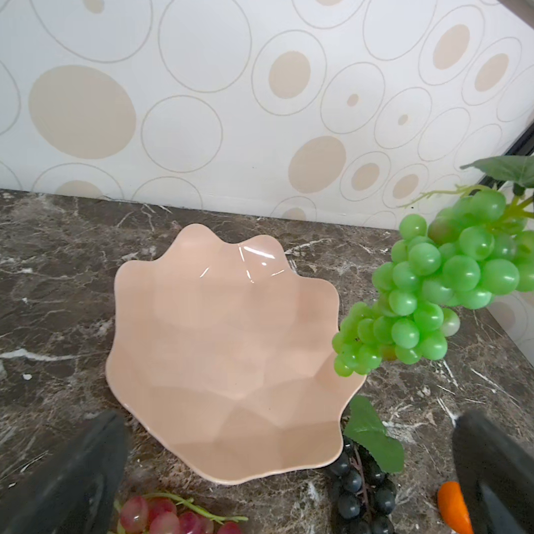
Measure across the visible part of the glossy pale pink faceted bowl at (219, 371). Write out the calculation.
Physical span ≈ 24.5 cm
Opposite edges: (223, 483), (249, 239)
Apparent span = √((249 - 223)² + (483 - 239)²) = 245 px
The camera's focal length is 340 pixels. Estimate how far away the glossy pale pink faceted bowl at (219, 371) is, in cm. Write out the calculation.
Depth = focal length · physical span / apparent span = 340 · 24.5 / 245 = 34.0 cm
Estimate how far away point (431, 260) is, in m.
0.193
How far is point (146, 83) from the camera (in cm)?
38.9
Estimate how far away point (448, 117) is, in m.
0.593
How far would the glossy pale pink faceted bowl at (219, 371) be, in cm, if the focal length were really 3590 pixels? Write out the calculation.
Depth = focal length · physical span / apparent span = 3590 · 24.5 / 245 = 359.0 cm
